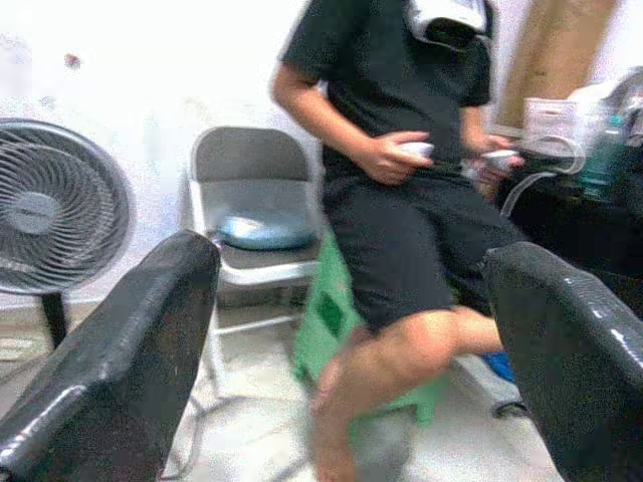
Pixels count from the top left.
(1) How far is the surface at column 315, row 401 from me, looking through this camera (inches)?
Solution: 37.3
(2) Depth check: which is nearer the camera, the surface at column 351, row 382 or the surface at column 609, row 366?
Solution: surface at column 609, row 366
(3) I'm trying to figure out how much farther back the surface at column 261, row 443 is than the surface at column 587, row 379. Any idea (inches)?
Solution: 37.5
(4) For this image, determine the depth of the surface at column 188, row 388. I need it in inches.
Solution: 3.2
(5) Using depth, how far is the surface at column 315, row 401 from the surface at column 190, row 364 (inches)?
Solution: 36.9
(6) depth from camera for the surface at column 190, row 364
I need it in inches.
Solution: 3.2
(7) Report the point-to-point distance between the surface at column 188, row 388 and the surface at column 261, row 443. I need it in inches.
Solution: 41.8
